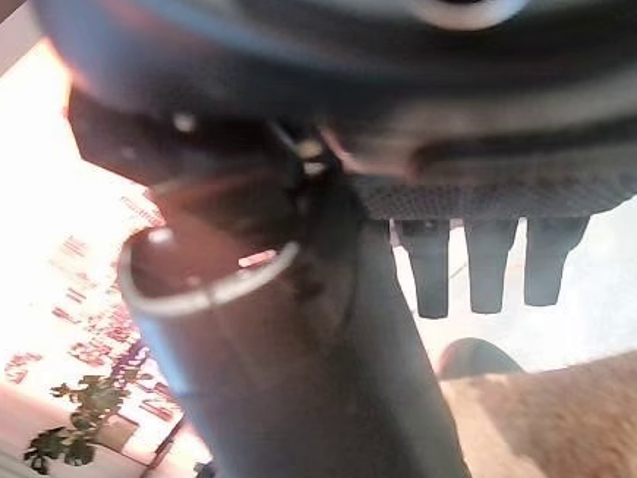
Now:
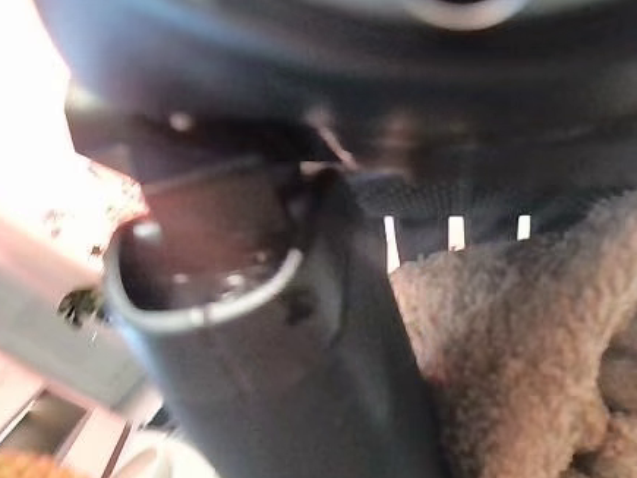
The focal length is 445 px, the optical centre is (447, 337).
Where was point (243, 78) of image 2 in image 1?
on the gripper
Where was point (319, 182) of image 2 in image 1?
on the gripper
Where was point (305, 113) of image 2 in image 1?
on the gripper
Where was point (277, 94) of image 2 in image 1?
on the gripper
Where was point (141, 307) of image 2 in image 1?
on the gripper
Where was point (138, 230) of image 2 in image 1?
on the gripper
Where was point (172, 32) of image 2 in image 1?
on the gripper
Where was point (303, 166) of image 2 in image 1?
on the gripper
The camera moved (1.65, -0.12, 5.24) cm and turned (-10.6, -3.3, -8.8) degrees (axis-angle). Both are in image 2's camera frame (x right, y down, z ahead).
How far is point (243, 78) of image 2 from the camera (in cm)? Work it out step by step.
Same point in image 1: it moves with the camera, so can't triangulate
Depth by eye ~ 4.6 cm
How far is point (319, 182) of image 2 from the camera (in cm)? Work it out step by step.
Same point in image 1: it moves with the camera, so can't triangulate
Depth by eye ~ 5.5 cm
